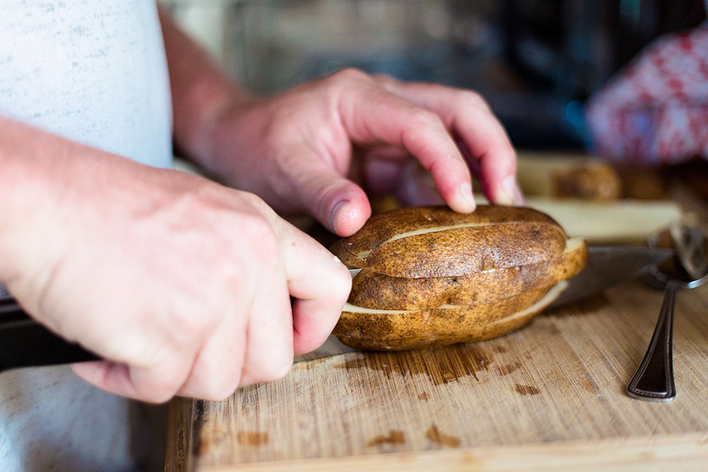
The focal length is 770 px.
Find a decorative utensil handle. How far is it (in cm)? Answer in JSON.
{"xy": [657, 357], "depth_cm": 34.2}
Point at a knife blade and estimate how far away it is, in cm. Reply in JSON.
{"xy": [609, 269], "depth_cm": 39.9}
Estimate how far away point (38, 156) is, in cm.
26.1
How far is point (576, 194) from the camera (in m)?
0.575
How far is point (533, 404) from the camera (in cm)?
32.1
